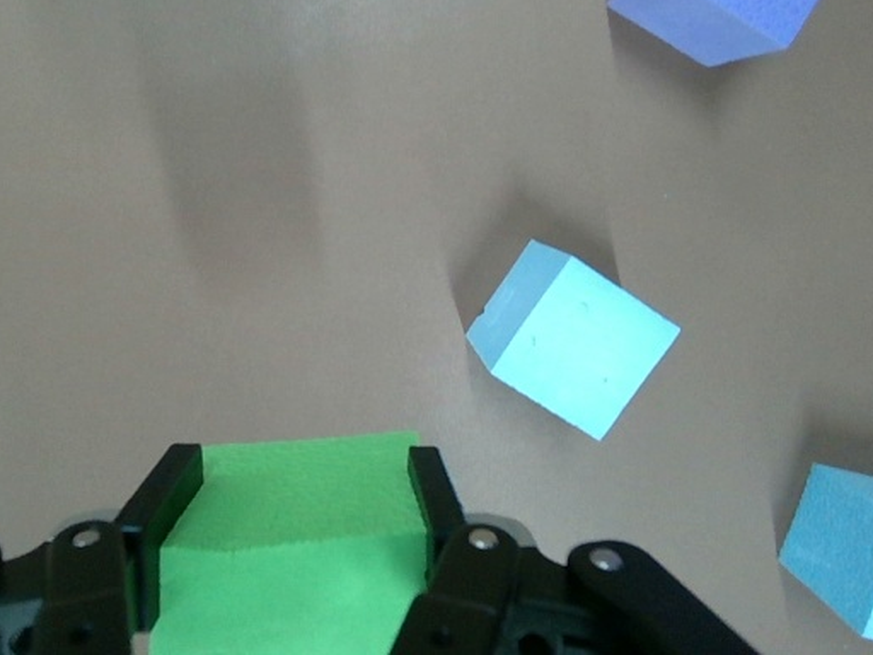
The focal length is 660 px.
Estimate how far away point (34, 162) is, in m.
0.333
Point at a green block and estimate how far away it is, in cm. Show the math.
Position in the image: (295, 553)
Edges: (166, 544), (425, 544)
Apparent span = 425 - 166 = 259 px
Real span ≈ 5.1 cm
Depth = focal length × real span / apparent span = 660 × 5.1 / 259 = 13.0 cm
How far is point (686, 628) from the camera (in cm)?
9.1
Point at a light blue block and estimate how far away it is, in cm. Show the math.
Position in the image: (834, 548)
Edges: (832, 468), (832, 608)
Apparent span = 608 - 468 = 140 px
Real span ≈ 6.7 cm
Depth = focal length × real span / apparent span = 660 × 6.7 / 140 = 31.6 cm
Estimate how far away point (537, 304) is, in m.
0.284
